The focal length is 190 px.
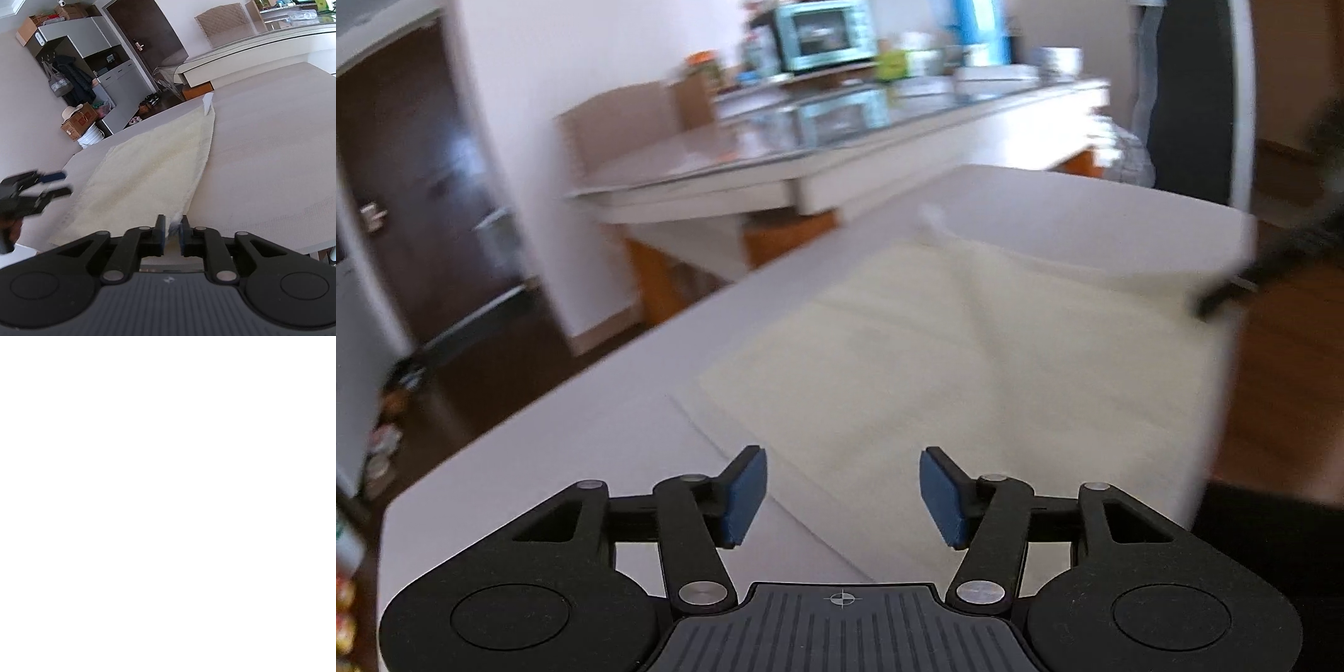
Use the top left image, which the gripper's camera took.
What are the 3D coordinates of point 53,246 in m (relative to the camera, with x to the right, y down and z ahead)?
(-0.177, 0.119, 0.240)

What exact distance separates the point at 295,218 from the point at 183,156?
0.557 ft

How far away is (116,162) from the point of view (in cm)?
37.1

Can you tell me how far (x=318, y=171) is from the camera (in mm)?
132

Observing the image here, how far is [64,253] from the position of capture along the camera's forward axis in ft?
0.21

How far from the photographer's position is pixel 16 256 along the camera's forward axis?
1242 mm

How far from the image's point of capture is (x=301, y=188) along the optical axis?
0.13 meters

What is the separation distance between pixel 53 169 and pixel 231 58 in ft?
6.67

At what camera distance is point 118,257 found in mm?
66

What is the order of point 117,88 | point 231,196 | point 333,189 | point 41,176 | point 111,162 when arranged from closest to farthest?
point 333,189, point 231,196, point 41,176, point 111,162, point 117,88

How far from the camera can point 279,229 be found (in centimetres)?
12.1

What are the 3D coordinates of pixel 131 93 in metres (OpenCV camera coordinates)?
(-0.574, -1.195, 2.871)

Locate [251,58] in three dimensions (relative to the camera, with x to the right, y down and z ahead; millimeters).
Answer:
(178, -239, 337)

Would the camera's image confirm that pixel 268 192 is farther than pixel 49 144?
No

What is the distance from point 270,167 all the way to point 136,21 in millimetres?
3710

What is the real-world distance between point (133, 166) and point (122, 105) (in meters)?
2.53

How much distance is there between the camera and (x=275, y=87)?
283 millimetres

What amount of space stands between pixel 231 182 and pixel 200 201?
3.7 cm

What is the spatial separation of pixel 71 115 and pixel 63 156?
47.4 cm

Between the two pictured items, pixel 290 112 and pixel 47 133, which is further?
pixel 47 133

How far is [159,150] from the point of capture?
30.9cm

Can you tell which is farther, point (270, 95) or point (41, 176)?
point (41, 176)

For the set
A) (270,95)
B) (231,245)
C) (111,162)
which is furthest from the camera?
(111,162)
